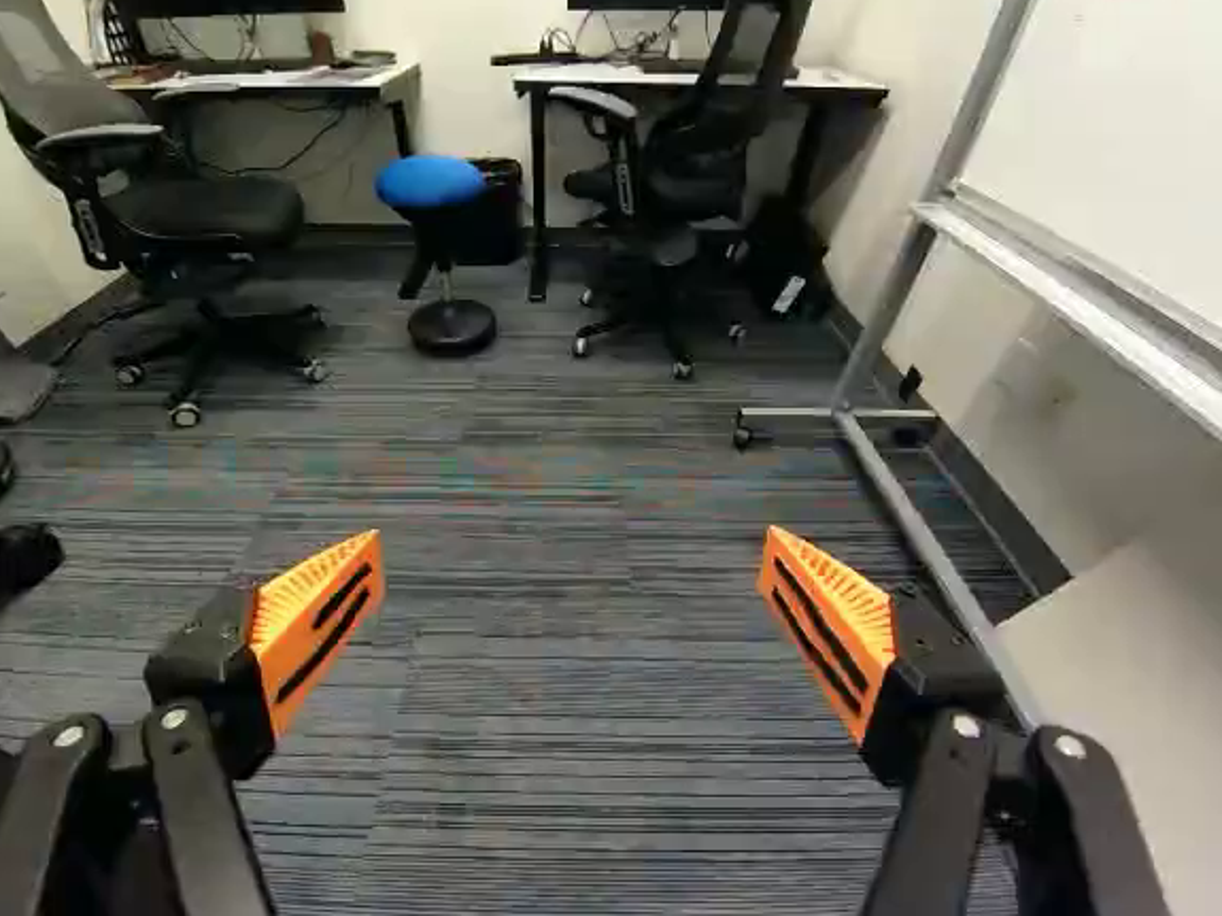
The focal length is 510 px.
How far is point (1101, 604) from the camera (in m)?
0.812
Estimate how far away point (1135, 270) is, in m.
0.644
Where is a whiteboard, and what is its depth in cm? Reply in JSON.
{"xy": [1097, 149], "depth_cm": 69.0}
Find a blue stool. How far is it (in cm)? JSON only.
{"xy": [430, 192], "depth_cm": 139.5}
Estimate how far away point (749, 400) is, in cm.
160.7
